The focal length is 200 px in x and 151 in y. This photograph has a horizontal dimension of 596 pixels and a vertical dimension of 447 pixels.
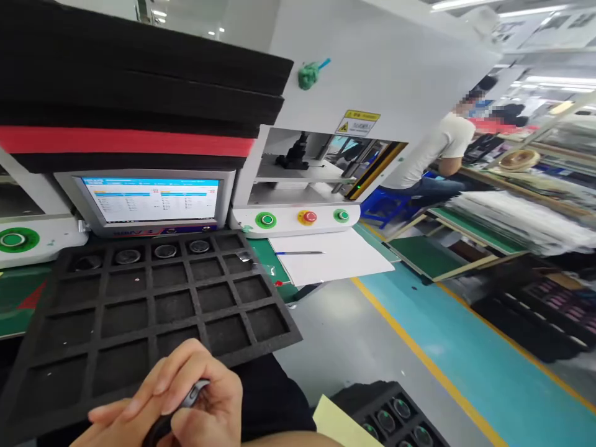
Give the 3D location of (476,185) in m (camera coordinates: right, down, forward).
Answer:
(1.556, -0.463, 2.306)

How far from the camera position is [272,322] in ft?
1.122

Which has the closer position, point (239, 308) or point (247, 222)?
point (239, 308)

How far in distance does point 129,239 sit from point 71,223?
10.7cm

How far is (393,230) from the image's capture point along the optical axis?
6.888 feet

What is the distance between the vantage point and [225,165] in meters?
0.336

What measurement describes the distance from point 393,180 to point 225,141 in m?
1.533

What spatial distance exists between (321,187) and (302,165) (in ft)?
0.458

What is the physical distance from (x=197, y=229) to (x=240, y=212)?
0.118 meters

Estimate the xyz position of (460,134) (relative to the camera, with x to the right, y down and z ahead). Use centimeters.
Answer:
(81.9, -63.0, 132.0)

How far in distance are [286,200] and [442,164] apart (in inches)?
54.83

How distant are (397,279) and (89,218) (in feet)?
5.398

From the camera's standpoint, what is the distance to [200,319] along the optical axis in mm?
279

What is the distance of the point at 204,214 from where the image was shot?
1.341 ft

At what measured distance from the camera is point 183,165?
28.9 cm

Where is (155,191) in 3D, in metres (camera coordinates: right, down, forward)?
(-0.259, -0.079, 0.311)

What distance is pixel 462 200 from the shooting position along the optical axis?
58.84 inches

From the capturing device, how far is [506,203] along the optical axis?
5.015 ft

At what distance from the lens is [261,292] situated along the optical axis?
0.378 meters
